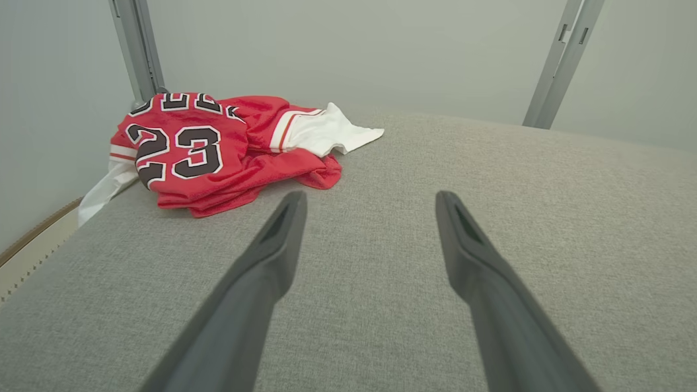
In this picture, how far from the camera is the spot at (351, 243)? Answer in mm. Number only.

269

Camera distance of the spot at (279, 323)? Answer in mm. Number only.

219

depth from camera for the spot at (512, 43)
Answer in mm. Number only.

706

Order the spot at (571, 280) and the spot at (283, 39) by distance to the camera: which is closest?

spot at (571, 280)

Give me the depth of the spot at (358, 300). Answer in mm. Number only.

231

